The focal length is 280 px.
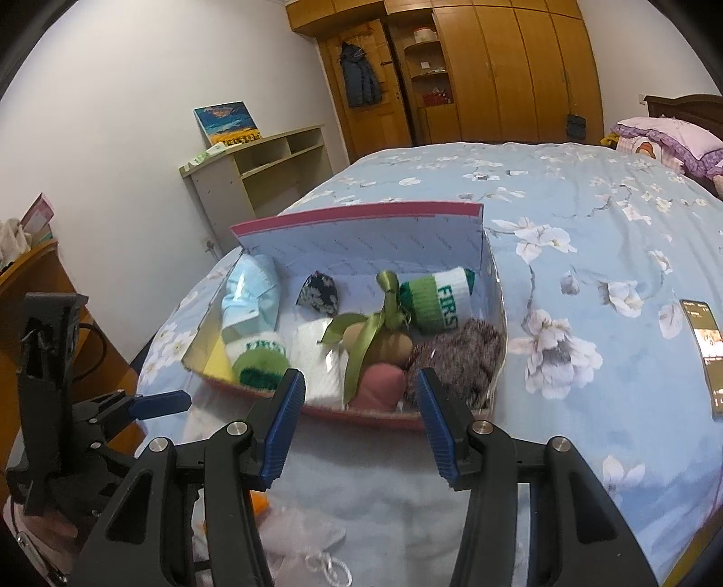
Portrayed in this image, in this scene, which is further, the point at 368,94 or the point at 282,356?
the point at 368,94

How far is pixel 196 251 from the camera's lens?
4.584 feet

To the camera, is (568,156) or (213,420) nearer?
(213,420)

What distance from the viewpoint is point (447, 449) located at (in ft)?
0.23

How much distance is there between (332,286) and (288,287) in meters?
0.08

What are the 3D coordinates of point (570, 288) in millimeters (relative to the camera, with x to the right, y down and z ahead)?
(205, -14, 219)

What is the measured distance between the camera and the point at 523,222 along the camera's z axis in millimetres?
351

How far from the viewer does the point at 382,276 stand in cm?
21.5

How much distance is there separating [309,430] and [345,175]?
0.87 metres

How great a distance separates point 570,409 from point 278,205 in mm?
2223

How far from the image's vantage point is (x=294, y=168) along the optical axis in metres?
2.13

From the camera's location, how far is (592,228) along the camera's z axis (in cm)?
31.4

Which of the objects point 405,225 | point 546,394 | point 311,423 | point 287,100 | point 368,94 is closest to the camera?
point 546,394

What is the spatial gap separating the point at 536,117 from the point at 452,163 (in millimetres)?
2248

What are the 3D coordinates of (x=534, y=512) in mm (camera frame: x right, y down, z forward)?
(50, 61, 52)

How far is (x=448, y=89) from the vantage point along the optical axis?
223.9cm

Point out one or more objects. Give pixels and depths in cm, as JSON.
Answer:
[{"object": "floral bedspread", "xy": [588, 217], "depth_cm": 34.3}]

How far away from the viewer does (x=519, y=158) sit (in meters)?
0.75
